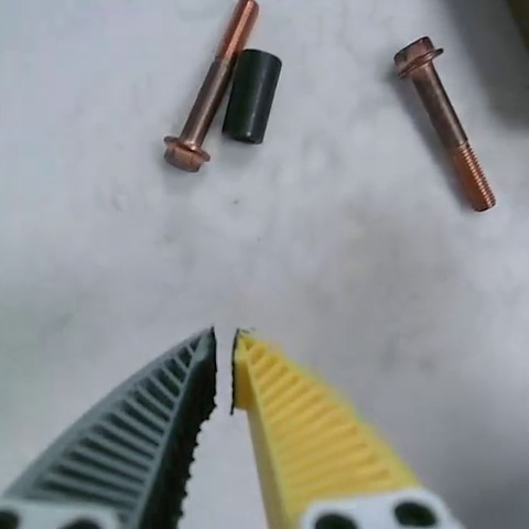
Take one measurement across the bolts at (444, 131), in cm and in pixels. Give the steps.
Real size ≈ 7.3 cm
Opposite edges: (413, 41), (470, 206)
Size in the image = sqrt((470 - 413)^2 + (206 - 41)^2) = 175 px
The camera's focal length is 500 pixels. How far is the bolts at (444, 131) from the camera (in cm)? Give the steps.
Depth = focal length * real size / size in the image = 500 * 7.3 / 175 = 20.9 cm
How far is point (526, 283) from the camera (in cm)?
21.8
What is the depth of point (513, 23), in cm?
21.3
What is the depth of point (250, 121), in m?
0.21
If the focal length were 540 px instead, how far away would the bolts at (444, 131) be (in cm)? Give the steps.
Depth = focal length * real size / size in the image = 540 * 7.3 / 175 = 22.5 cm
